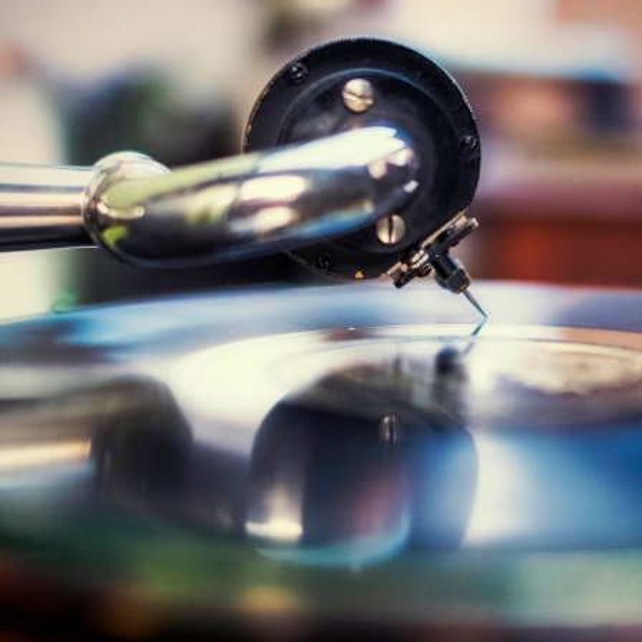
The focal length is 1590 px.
### Quick check: width of the black circular disc at pixel (393, 105)?
~2.3 inches.

